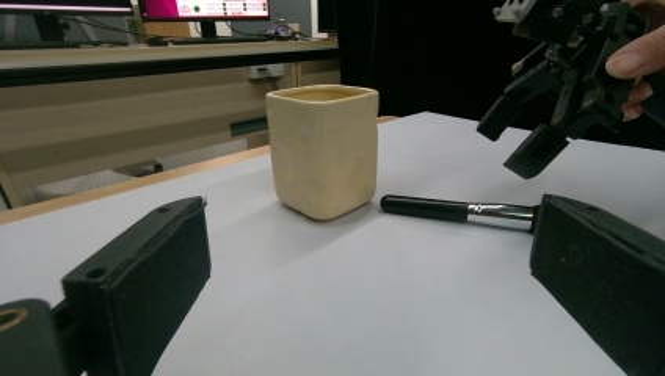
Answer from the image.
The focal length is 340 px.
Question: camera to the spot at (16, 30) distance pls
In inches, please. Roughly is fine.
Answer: 59 inches

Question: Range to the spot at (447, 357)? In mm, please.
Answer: 180 millimetres

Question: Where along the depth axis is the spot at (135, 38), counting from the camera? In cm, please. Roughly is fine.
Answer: 178 centimetres

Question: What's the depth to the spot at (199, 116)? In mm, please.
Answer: 1453 millimetres

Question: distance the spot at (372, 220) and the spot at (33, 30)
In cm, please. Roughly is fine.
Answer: 185 centimetres

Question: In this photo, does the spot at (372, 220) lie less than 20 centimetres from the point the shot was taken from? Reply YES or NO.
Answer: NO

